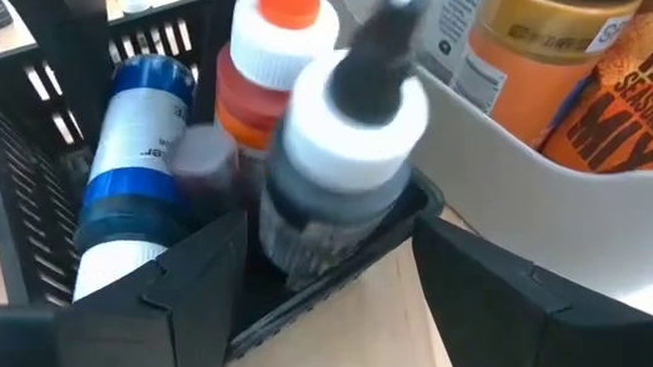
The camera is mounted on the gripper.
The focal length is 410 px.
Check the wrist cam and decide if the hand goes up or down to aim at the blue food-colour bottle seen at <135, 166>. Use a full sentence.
For pointing at the blue food-colour bottle seen at <135, 166>, the required shift in the wrist image is up.

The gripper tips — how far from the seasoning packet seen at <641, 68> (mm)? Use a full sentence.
The gap between the jaw tips and the seasoning packet seen at <641, 68> is about 117 mm.

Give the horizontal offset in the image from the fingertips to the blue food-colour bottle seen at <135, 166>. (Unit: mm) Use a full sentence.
Taken left-right from the claw, the blue food-colour bottle seen at <135, 166> is located 60 mm left.

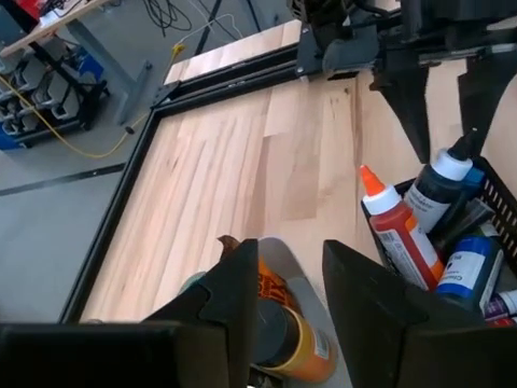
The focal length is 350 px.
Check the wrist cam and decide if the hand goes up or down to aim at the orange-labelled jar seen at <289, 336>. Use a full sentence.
For pointing at the orange-labelled jar seen at <289, 336>, the required shift in the wrist image is down.

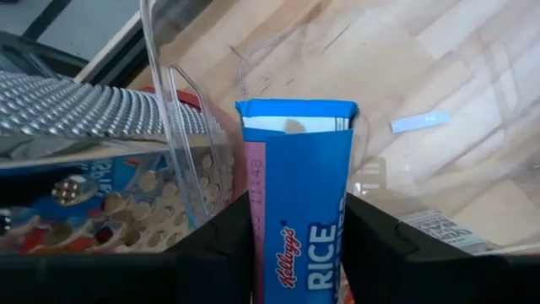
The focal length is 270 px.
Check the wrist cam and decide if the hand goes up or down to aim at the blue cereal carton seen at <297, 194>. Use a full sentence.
For pointing at the blue cereal carton seen at <297, 194>, the required shift in the wrist image is up.

